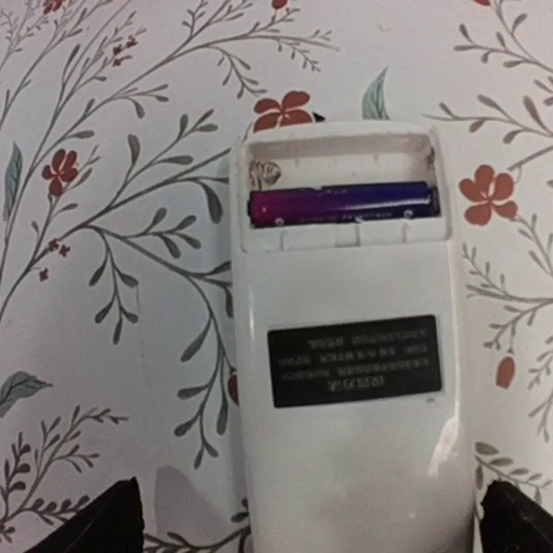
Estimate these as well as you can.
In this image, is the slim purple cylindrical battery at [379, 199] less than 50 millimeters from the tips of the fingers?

no

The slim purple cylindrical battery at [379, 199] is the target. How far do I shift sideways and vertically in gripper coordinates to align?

15 millimeters right, then 65 millimeters up

